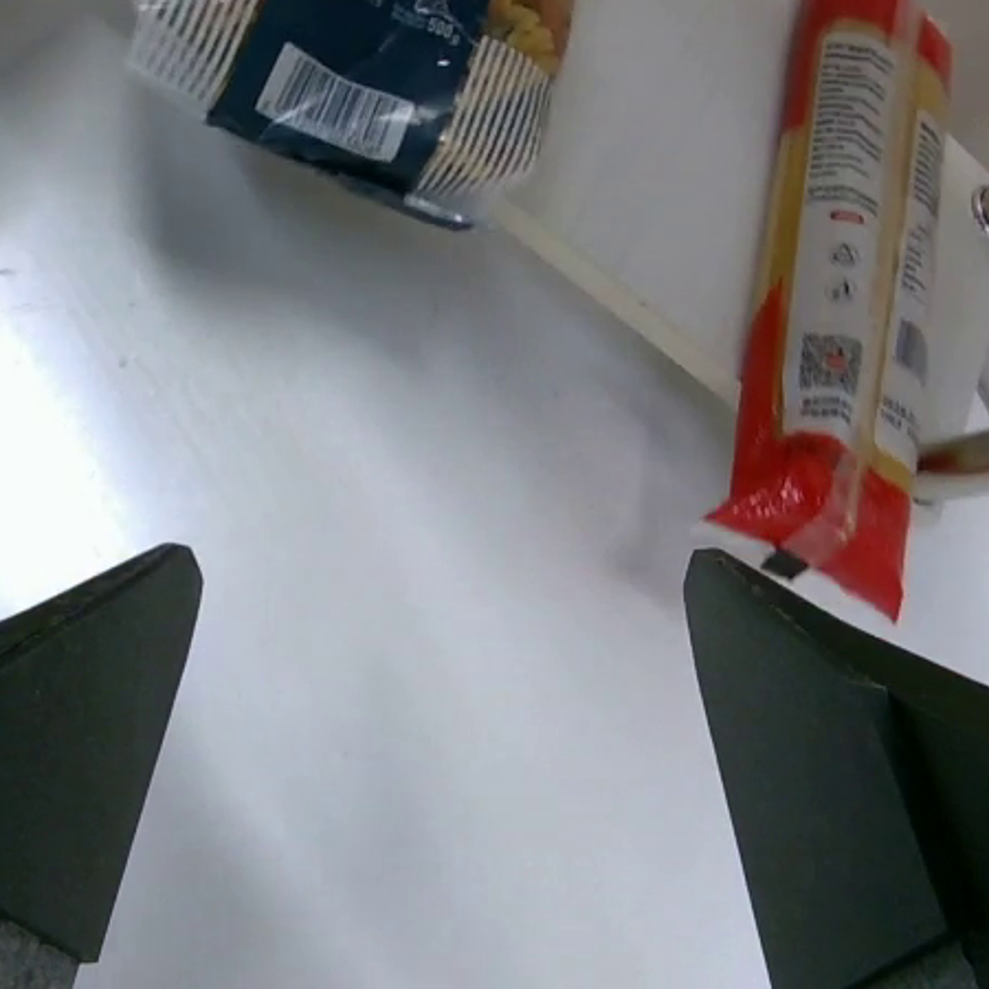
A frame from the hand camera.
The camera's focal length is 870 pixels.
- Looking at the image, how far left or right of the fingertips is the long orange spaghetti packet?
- 14.1 centimetres right
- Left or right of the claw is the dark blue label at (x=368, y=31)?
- left
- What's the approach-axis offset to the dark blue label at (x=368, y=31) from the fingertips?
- 16.3 centimetres
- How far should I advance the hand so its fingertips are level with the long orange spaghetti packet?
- 16.4 centimetres
